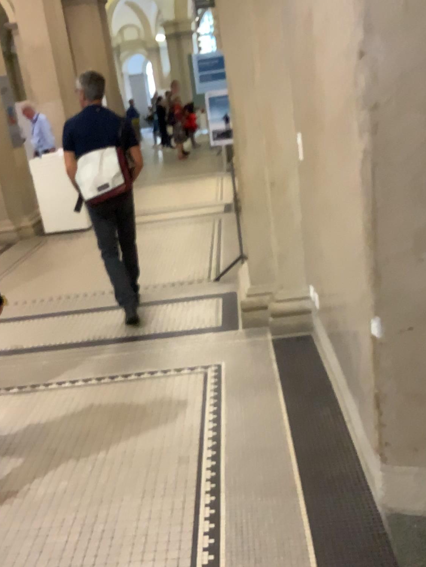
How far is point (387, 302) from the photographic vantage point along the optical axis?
1945 mm

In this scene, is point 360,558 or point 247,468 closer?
point 360,558

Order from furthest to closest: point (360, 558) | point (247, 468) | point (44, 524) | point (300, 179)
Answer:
point (300, 179) → point (247, 468) → point (44, 524) → point (360, 558)

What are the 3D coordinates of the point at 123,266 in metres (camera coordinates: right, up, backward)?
(-0.67, 0.13, -4.52)

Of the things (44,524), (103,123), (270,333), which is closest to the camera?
(44,524)

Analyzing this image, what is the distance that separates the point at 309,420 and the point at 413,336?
100cm

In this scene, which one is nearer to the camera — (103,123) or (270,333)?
(270,333)

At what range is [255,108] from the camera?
3.65m

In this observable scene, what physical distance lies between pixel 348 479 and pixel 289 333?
1.56 meters

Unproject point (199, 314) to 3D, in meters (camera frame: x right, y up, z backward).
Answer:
(-0.10, -0.22, -4.40)

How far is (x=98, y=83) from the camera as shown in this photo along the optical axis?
4265mm

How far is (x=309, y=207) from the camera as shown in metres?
3.34

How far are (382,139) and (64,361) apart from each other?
106 inches

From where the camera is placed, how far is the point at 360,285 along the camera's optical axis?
2.07 meters

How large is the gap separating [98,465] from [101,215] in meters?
2.14

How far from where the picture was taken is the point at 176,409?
122 inches

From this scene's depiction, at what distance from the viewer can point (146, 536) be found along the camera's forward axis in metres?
2.21

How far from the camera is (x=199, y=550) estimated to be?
2110 mm

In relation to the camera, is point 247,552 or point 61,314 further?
point 61,314

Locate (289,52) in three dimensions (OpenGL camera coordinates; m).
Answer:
(0.37, 1.11, -2.93)

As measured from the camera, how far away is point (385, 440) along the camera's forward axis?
6.90 feet

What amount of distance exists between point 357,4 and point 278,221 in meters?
2.18

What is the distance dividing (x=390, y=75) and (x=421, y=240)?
0.49m
